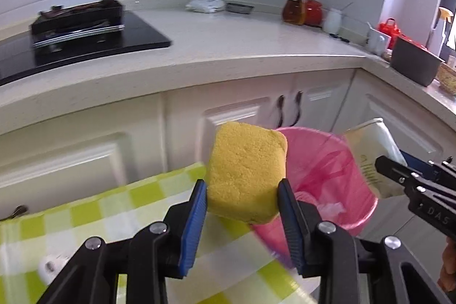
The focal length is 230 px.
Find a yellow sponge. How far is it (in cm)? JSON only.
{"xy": [247, 173], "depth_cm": 12.9}
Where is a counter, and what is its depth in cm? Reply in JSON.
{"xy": [244, 36], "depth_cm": 44.7}
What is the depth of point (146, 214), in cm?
30.6
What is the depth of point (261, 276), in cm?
26.0
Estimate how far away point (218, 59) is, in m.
0.308
